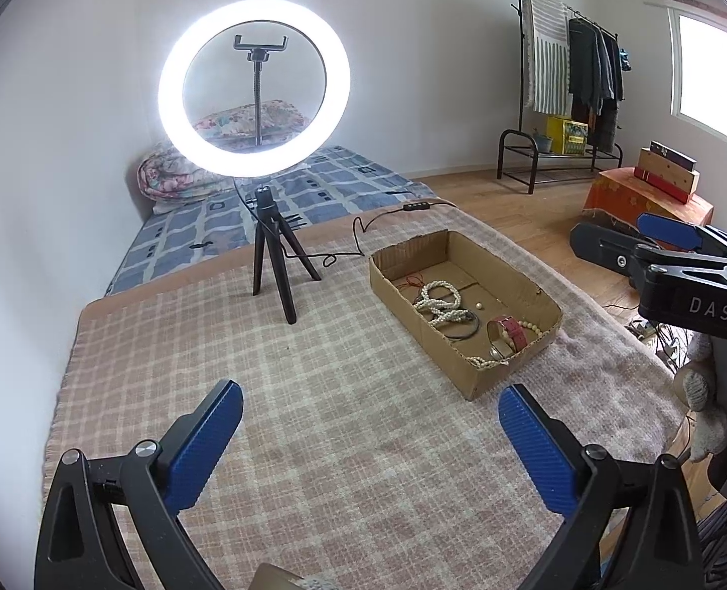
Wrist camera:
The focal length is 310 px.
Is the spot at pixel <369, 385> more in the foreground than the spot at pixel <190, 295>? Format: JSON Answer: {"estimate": true}
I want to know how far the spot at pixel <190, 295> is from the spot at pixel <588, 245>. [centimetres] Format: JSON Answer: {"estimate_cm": 61.6}
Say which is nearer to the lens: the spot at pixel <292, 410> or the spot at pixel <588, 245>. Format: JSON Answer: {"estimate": "spot at pixel <588, 245>"}
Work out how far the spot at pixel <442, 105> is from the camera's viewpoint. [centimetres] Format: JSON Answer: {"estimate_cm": 172.1}
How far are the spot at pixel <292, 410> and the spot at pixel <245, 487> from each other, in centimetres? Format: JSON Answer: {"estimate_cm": 11.0}
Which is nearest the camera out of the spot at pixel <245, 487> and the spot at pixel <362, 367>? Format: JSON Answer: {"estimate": "spot at pixel <245, 487>"}
